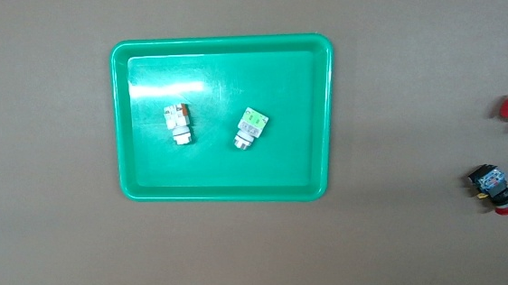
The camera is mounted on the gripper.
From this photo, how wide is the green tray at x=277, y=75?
33.6 centimeters
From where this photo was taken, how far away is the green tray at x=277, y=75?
54.7 centimeters
